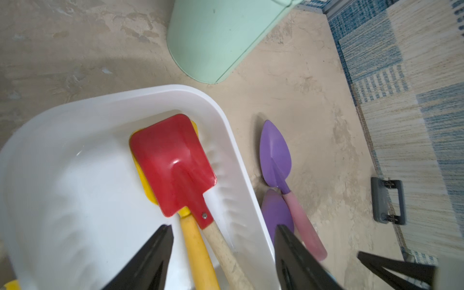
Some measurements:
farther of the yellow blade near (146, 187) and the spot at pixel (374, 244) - The spot at pixel (374, 244).
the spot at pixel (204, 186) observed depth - 0.185 meters.
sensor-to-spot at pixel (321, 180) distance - 0.333 meters.
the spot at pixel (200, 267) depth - 0.171 meters.
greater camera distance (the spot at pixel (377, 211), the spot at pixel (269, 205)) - The spot at pixel (377, 211).
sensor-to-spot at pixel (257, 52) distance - 0.308 meters.
